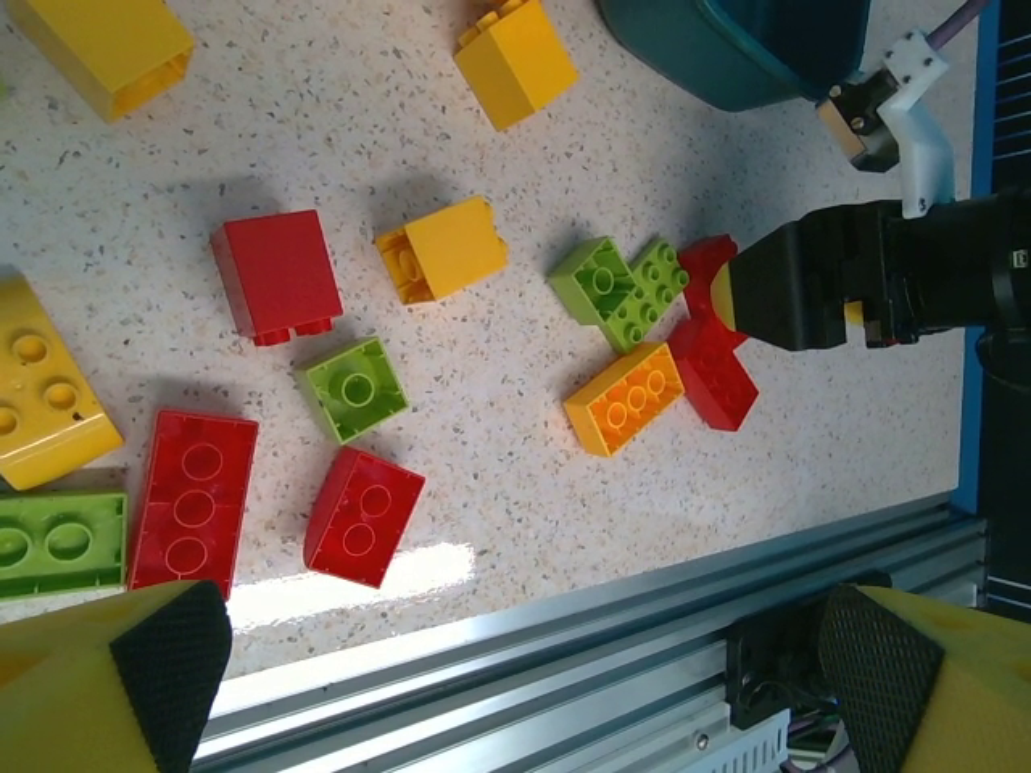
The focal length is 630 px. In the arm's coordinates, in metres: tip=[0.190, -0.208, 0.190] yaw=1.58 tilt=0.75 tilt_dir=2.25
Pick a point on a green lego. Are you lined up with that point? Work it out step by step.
Green lego: pixel (62, 540)
Spot straight below the gripper: (249, 460)
Offset right in the picture ≈ -0.059 m
Offset up in the picture ≈ -0.019 m
Picture right, in the arm's axes = (cos(yaw), sin(yaw)) = (cos(1.58), sin(1.58)) = (-0.009, 1.000)
Picture up, in the arm's axes = (-sin(yaw), cos(yaw)) = (-1.000, -0.009)
Move = offset right * picture right + offset up * picture up = -0.059 * (-0.009, 1.000) + (-0.019) * (-1.000, -0.009) = (0.020, -0.059) m
Goal = tip + move = (0.190, -0.208) + (0.020, -0.059) = (0.210, -0.267) m
Length of the move = sqrt(0.020^2 + (-0.059)^2) = 0.062 m
Lined up (within 0.02 m)? 0.062 >= 0.02, so no
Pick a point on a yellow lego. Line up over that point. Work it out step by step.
Yellow lego: pixel (513, 60)
Spot straight below the gripper: (249, 460)
Offset right in the picture ≈ 0.099 m
Offset up in the picture ≈ 0.164 m
Picture right, in the arm's axes = (cos(yaw), sin(yaw)) = (cos(1.58), sin(1.58)) = (-0.009, 1.000)
Picture up, in the arm's axes = (-sin(yaw), cos(yaw)) = (-1.000, -0.009)
Move = offset right * picture right + offset up * picture up = 0.099 * (-0.009, 1.000) + 0.164 * (-1.000, -0.009) = (-0.165, 0.098) m
Goal = tip + move = (0.190, -0.208) + (-0.165, 0.098) = (0.025, -0.110) m
Length of the move = sqrt((-0.165)^2 + 0.098^2) = 0.192 m
Lined up already (within 0.02 m)? 0.192 >= 0.02, so no
